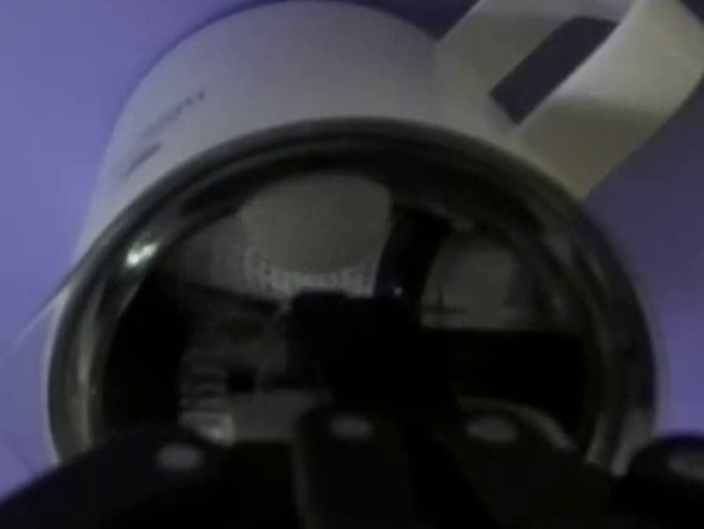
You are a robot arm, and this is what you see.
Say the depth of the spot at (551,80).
0.189 m
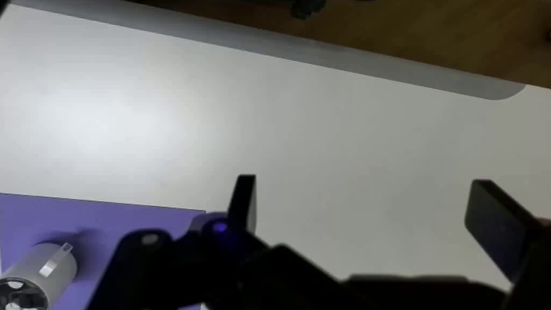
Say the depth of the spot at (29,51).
0.565 m
